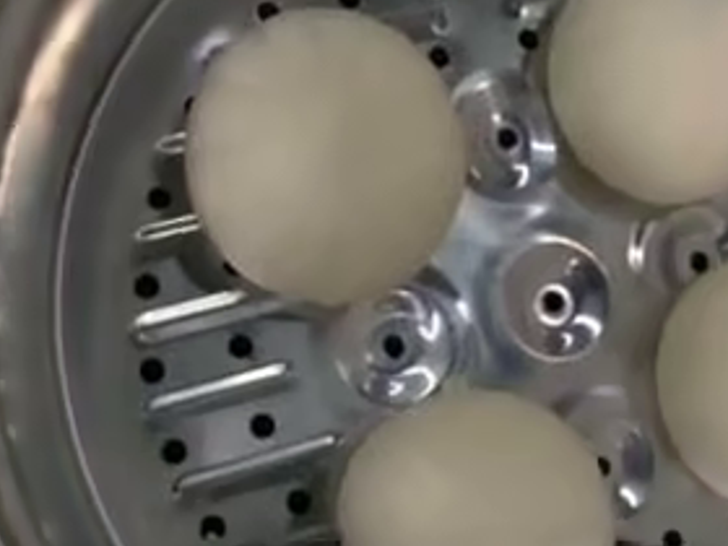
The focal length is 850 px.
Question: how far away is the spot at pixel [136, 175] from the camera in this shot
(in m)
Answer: 0.25 metres.

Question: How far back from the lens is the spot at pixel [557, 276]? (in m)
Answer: 0.25 metres.

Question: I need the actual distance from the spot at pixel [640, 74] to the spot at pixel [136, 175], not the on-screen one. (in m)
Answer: 0.14 metres.

